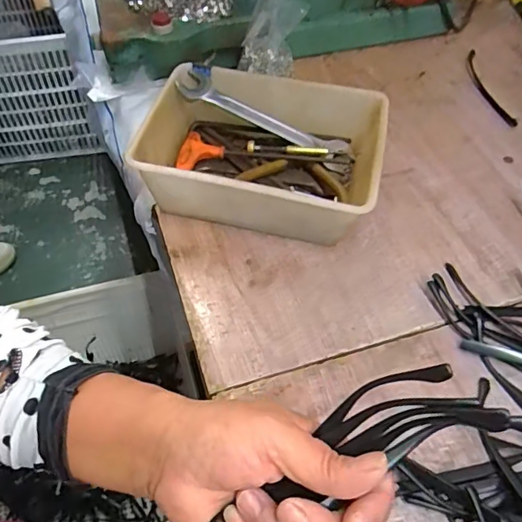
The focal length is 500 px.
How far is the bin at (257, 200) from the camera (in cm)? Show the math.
Edges: (134, 136), (382, 172)
True span: about 22.6 cm
Span in the image = sqrt((382 - 134)^2 + (172 - 136)^2) = 251 px
Distance = focal length * true span / span in the image = 500 * 22.6 / 251 = 45.0 cm
